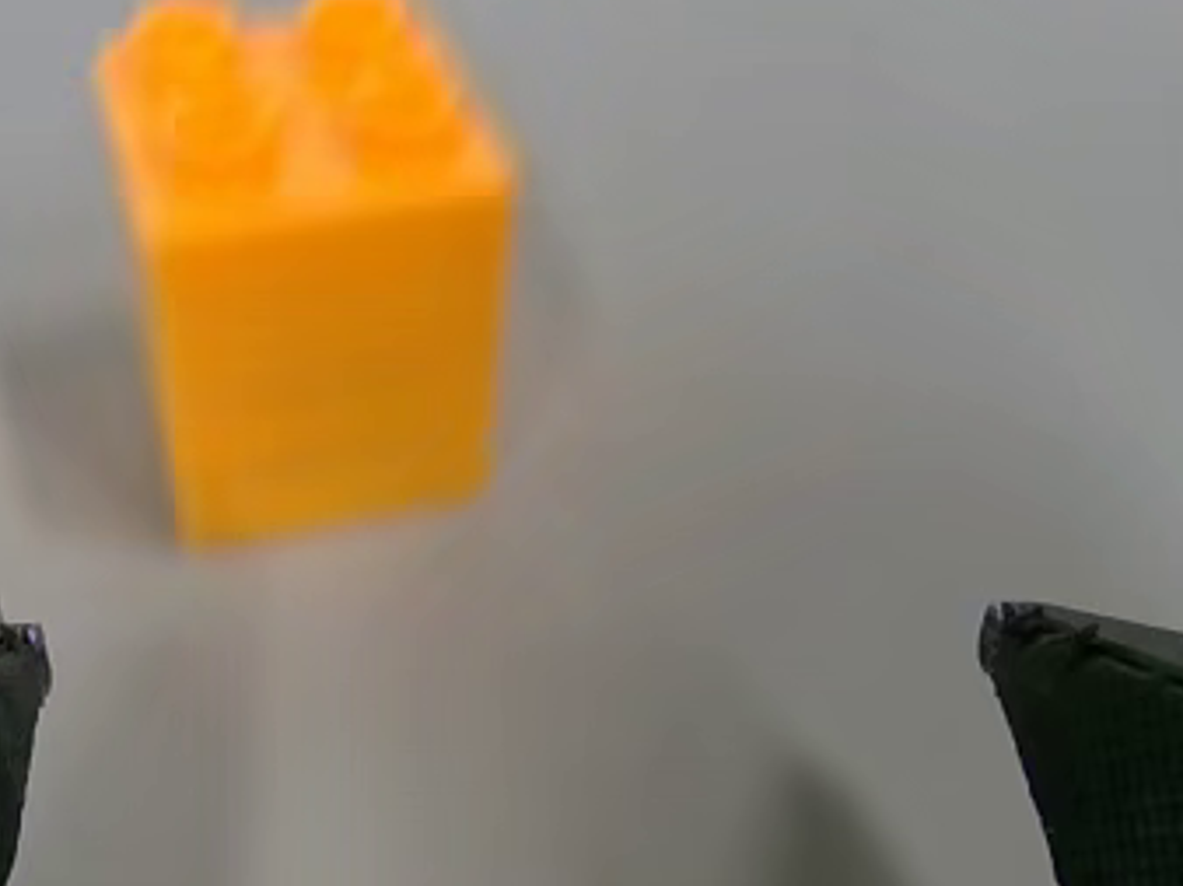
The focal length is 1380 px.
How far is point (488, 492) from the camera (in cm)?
14.4
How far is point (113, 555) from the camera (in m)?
0.137
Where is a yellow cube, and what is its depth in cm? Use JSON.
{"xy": [316, 176], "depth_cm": 11.4}
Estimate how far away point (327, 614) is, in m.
0.133
